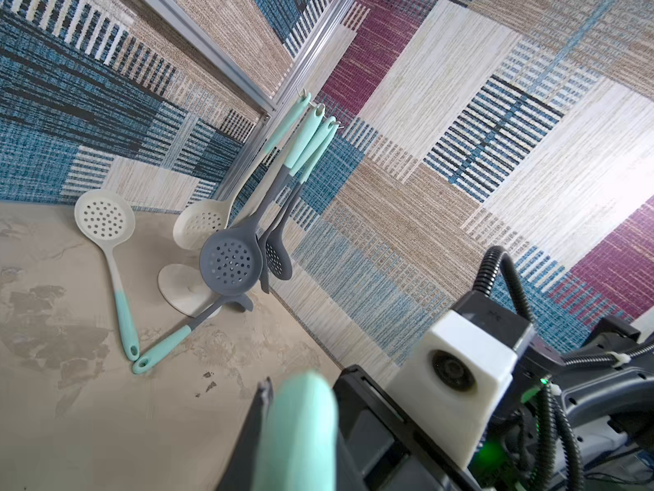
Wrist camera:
Operator: Please report how much more distance separates the camera from the point at <509, 102> than from the point at <267, 188>.
Robot: about 7.9 inches
Operator: At what distance from the camera does the point at <322, 275> appear?
Robot: about 30.6 inches
Operator: Say how far the point at <586, 402> is from the point at <456, 442>.
Robot: about 10.5 inches
Operator: If you measured straight from the point at <509, 102> to the point at <189, 338> with a ruler, what would you get?
Robot: about 30.4 inches
